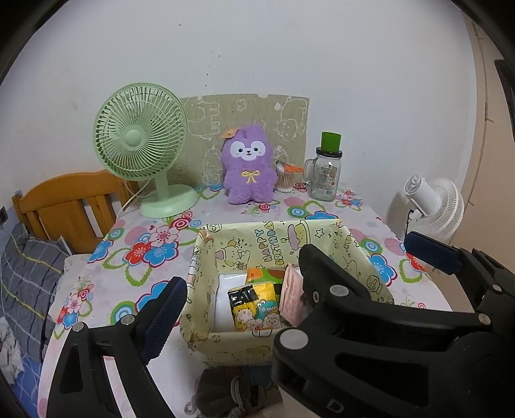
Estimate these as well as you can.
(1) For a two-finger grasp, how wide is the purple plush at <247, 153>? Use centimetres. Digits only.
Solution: 12.0
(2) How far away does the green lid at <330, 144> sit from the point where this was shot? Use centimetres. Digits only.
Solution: 45.1
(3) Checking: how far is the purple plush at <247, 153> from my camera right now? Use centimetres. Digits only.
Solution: 48.0
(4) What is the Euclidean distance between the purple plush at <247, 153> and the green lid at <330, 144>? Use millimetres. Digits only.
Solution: 212
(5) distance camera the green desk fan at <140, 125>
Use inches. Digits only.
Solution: 11.5
